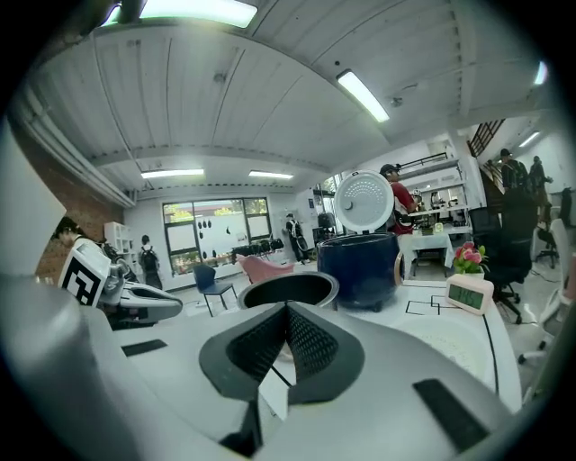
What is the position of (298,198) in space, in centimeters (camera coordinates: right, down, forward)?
(36.4, -148.9, 545.7)

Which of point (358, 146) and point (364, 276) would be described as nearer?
point (364, 276)

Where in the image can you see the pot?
[289, 291]

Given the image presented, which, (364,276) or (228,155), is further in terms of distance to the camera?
(228,155)

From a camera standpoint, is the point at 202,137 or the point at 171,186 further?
the point at 171,186

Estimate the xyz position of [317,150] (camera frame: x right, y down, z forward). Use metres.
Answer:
(0.661, -2.006, 2.923)

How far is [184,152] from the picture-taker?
1797 millimetres

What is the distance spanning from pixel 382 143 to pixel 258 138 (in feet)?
9.533

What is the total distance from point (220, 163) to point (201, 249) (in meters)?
2.485

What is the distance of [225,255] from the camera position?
13.202ft

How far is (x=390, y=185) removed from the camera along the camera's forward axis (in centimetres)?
43.6

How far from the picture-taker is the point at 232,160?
8.207 feet

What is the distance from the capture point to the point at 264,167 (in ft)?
10.523

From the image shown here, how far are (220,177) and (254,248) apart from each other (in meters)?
2.122

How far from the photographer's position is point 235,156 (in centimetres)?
236.2

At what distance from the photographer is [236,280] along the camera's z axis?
3.524m

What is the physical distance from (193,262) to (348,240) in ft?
13.913

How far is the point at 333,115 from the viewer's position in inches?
70.92
